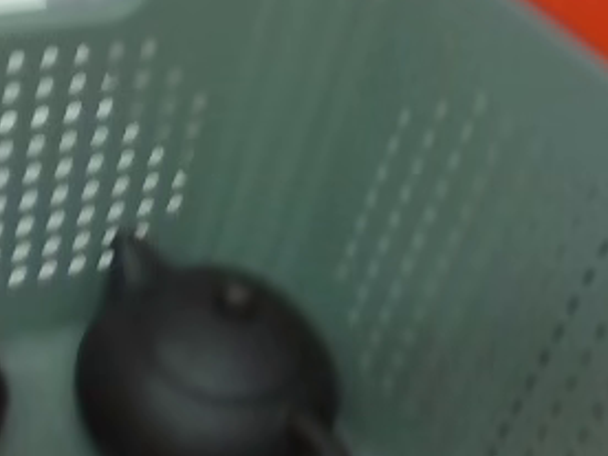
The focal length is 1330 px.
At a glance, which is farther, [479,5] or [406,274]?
[406,274]

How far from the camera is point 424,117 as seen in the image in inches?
15.38

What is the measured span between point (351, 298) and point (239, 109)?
0.237ft

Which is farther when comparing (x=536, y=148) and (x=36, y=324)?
(x=36, y=324)

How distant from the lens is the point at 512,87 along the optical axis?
1.194 ft

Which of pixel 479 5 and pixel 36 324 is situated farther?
pixel 36 324

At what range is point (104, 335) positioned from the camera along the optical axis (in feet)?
1.344

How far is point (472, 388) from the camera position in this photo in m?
0.404

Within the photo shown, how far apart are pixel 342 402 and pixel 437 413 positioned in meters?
0.041

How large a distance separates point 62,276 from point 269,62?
0.097 m

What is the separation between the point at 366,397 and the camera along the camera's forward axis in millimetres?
439

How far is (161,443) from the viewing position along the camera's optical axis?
1.275 ft

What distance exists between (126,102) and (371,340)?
0.111 metres

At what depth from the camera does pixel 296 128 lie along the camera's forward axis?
419 mm

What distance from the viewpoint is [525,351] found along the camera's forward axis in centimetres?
38.5

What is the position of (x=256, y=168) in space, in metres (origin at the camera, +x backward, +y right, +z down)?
(-0.428, -0.015, -0.019)

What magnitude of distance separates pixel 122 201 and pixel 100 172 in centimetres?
1.6

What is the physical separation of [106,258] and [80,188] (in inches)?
1.40

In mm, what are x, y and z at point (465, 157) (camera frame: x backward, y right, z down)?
(-383, 46, -20)

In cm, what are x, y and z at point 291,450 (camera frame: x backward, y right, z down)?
(-40.0, -0.4, 6.6)

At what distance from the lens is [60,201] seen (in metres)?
0.405
